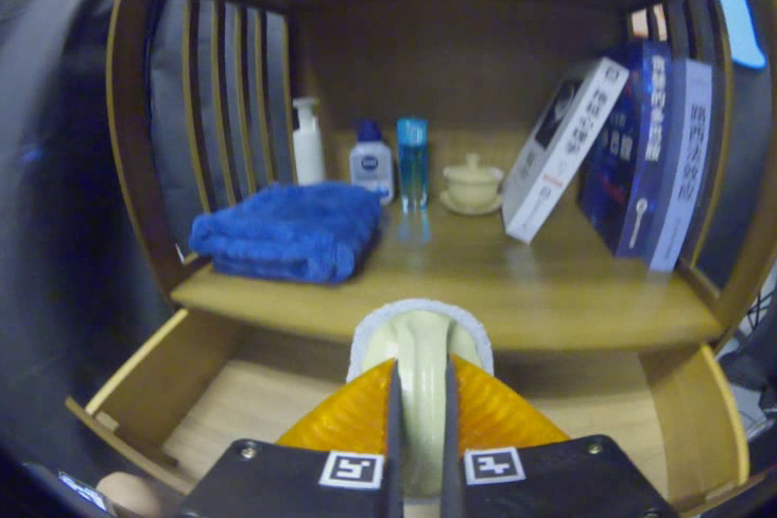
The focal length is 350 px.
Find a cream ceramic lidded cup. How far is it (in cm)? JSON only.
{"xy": [471, 183], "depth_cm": 42.9}
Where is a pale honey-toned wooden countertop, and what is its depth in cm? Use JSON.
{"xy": [480, 301], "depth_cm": 29.1}
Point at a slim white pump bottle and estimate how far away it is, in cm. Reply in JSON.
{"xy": [309, 142], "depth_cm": 46.7}
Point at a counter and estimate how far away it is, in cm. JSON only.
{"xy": [541, 301], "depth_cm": 28.6}
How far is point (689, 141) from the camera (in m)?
0.247
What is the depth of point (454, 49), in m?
0.445
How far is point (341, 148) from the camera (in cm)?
54.8
